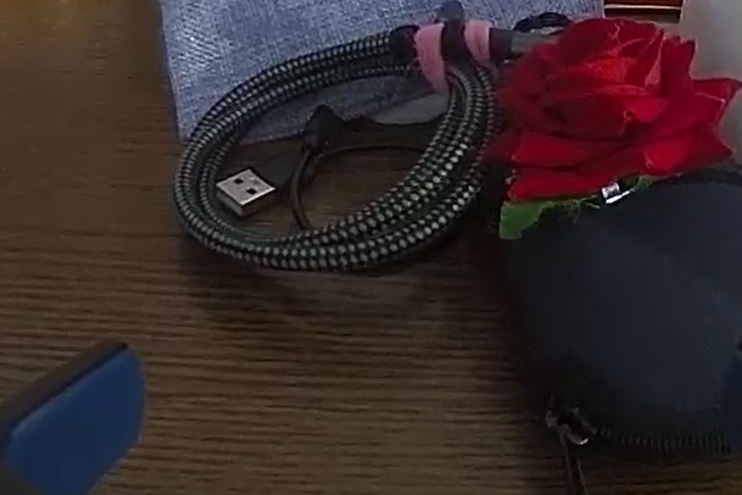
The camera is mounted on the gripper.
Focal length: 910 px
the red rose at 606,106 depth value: 0.192m.
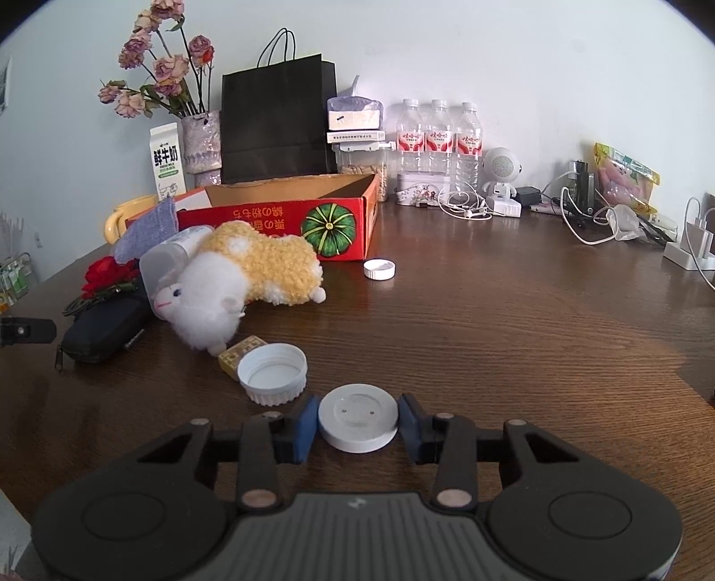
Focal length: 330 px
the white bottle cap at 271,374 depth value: 0.185m.
